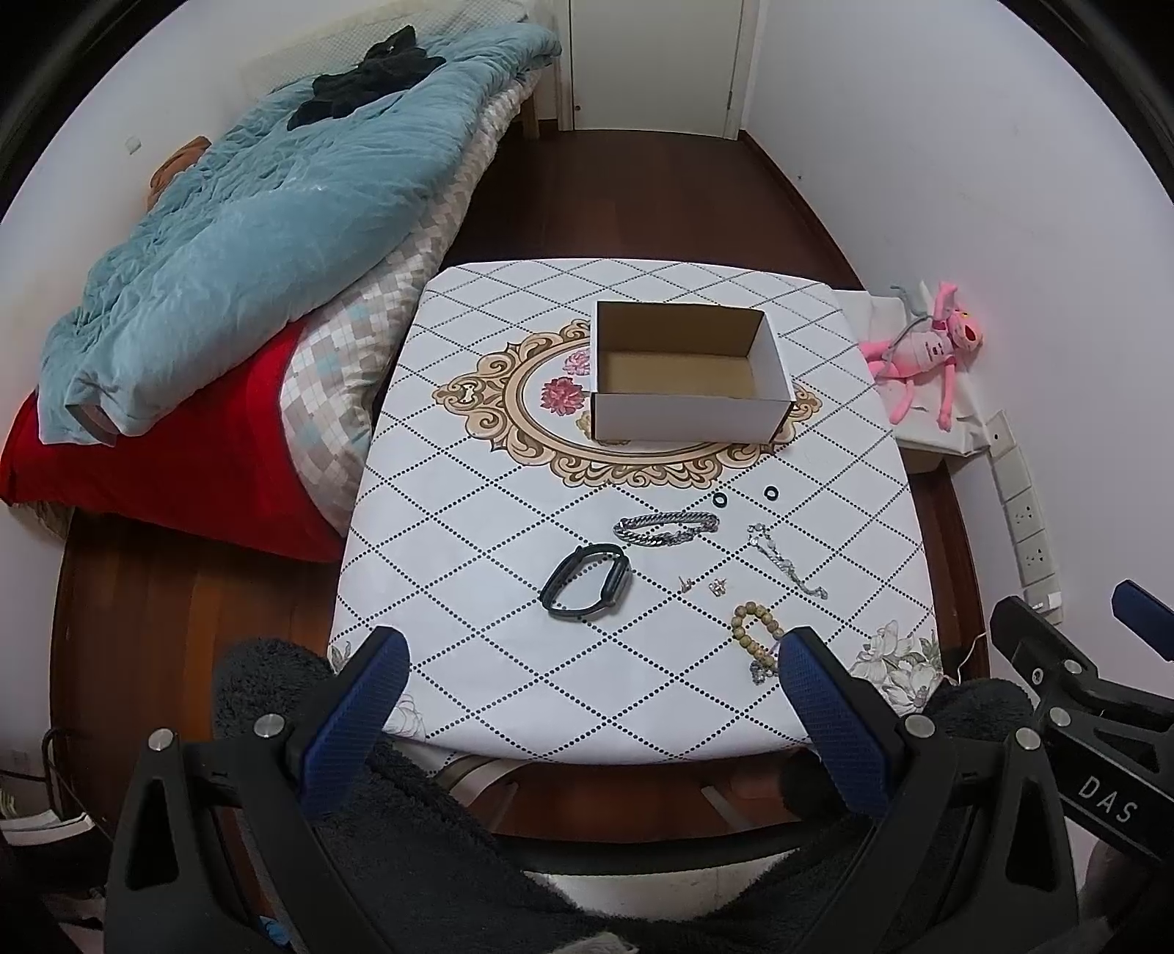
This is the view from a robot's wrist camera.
Query: Taking depth into account, what's the distance between the black smartwatch located at (621, 568) and the cardboard box located at (674, 372)?
Result: Around 22.1 centimetres, point to point.
Query: Say which is more distant from the camera: the cardboard box or the black smartwatch.
Result: The cardboard box is the farther one.
Query: Compared to 2 centimetres, is the black smartwatch wider?
Result: Yep.
Query: How far does the blue quilt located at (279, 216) lie from the point of view of this shot?
Result: The depth is 37.8 centimetres.
Query: What is the longest measurement of the black smartwatch?
Result: I'd put the black smartwatch at 8.0 centimetres.
